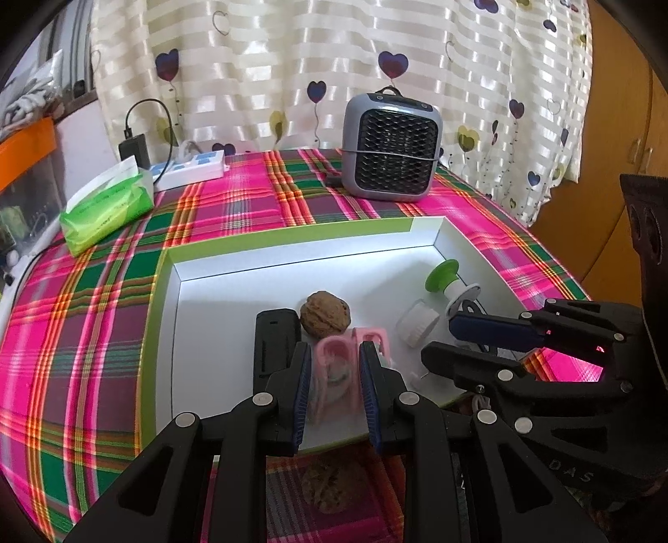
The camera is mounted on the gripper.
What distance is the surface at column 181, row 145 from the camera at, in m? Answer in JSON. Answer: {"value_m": 0.321}
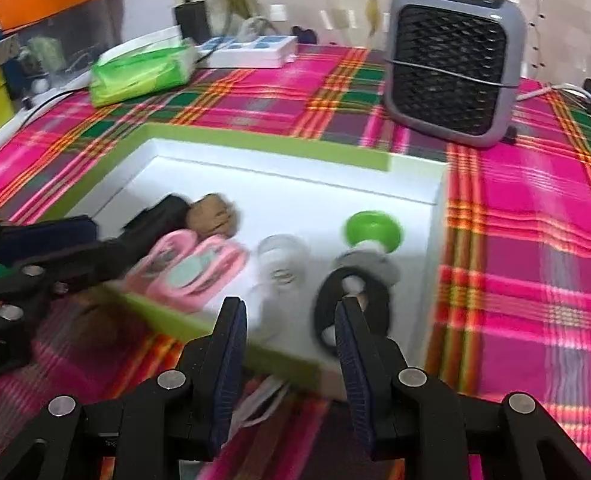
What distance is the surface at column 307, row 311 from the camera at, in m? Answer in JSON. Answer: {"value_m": 0.190}
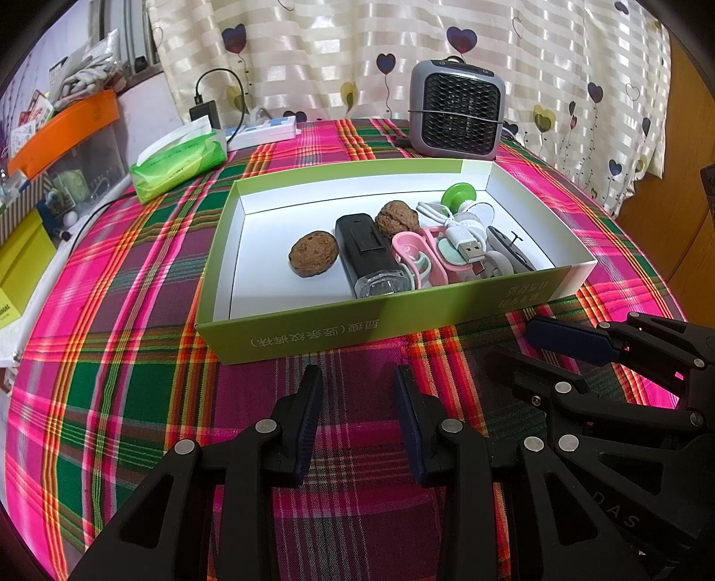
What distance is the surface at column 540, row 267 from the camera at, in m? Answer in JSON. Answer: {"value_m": 0.175}
